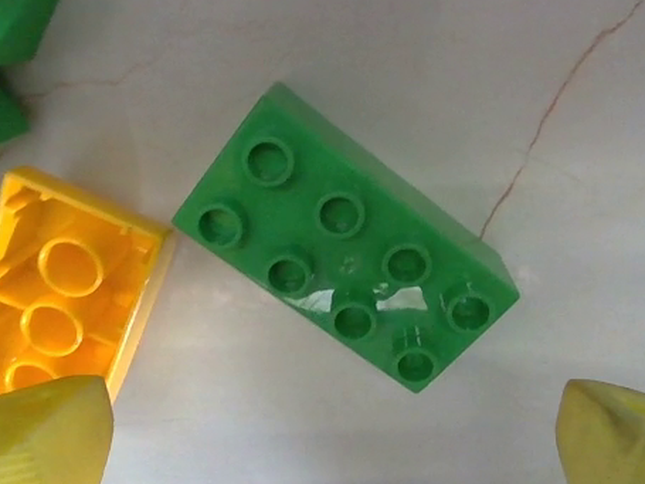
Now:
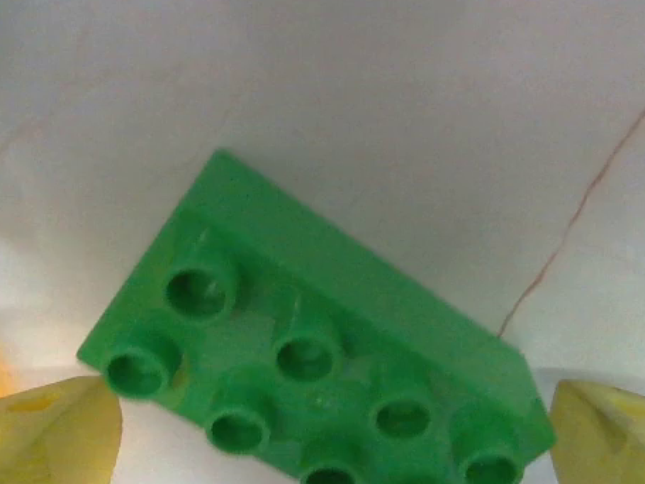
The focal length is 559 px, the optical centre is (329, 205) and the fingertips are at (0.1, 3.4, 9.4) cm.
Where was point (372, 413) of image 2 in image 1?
[384, 261]
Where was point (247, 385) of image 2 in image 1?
[294, 244]
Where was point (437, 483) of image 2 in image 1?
[431, 328]
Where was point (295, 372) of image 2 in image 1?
[330, 227]
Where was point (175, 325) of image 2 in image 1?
[247, 192]
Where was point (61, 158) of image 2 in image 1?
[163, 87]
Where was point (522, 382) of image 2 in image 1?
[498, 266]
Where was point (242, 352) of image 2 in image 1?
[291, 220]
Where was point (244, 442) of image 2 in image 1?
[290, 288]
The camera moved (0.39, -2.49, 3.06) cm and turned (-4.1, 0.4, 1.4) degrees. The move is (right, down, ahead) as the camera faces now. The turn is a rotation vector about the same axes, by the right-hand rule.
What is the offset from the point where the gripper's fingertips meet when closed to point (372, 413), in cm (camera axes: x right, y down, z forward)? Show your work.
Match in image 1: (384, 261)
Lens distortion: small
Without the rotation = (384, 261) rotated by (4.1, -0.4, -1.4) degrees = (381, 219)
Shift in y = 219 − 413 = -194 px
Pixels from centre = 219 − 205 = 14 px
Depth = (focal length × move down − pixels from centre × move ahead) / shift = (559 × (-2.49) − 14 × 3.06) / (-194) = (-1391.91 − 42.84) / (-194) = -1434.75 / (-194) = 7.4 cm
Right of the camera = (x − centre x) × depth / focal length = (372 − 329) × 7.4 / 559 = 0.6 cm
Down from the camera = (y − centre y) × depth / focal length = (413 − 205) × 7.4 / 559 = 2.8 cm
Offset = (right, down, depth) − fingertips = (0.6, 2.8, 7.4) − (0.1, 3.4, 9.4) = (0.5, -0.6, -2.0) cm
Between the fingers? maybe
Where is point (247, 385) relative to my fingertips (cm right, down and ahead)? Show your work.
Match in image 1: (294, 244)
Lens distortion: small
Without the rotation = (294, 244) rotated by (4.1, -0.4, -1.4) degrees = (291, 205)
Shift in y = 205 − 385 = -180 px
Pixels from centre = 205 − 205 = 0 px
Depth = (focal length × move down − pixels from centre × move ahead) / shift = (559 × (-2.49) − 0 × 3.06) / (-180) = (-1391.91 − 0) / (-180) = -1391.91 / (-180) = 7.7 cm
Right of the camera = (x − centre x) × depth / focal length = (247 − 329) × 7.7 / 559 = -1.1 cm
Down from the camera = (y − centre y) × depth / focal length = (385 − 205) × 7.7 / 559 = 2.5 cm
Offset = (right, down, depth) − fingertips = (-1.1, 2.5, 7.7) − (0.1, 3.4, 9.4) = (-1.2, -0.9, -1.7) cm
Between the fingers? maybe
